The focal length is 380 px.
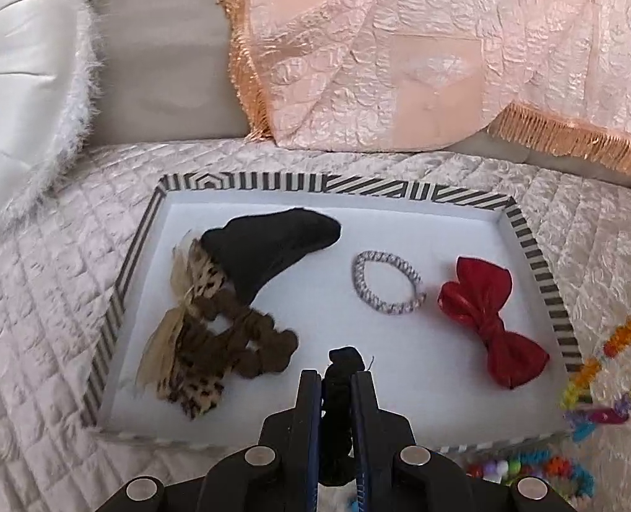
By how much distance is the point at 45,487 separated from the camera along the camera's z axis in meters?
0.159

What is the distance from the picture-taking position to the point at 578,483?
0.170 m

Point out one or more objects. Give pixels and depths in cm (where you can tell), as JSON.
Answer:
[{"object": "rainbow bead bracelet", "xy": [615, 378]}, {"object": "striped-rim white tray", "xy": [537, 252], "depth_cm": 26.8}, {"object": "peach fringed blanket", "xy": [461, 25], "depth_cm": 30.7}, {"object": "red bow", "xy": [491, 321], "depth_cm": 23.5}, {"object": "grey hair tie", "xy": [387, 290]}]

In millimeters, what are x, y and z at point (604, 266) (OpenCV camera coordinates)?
(293, 3, 308)

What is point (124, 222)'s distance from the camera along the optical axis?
313mm

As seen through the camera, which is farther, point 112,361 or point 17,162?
point 17,162

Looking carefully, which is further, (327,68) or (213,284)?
(327,68)

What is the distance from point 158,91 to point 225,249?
275mm

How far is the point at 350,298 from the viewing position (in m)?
0.264

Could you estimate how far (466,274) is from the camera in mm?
257

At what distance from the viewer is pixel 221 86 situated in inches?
15.54

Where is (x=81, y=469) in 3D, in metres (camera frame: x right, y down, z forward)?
(-0.145, 0.125, 0.173)

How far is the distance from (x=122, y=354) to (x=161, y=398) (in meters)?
0.041

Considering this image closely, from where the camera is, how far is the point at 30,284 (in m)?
0.261

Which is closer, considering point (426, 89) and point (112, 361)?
point (112, 361)

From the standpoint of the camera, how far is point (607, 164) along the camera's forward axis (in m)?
0.381

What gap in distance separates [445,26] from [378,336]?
301 mm

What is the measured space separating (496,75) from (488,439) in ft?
1.095
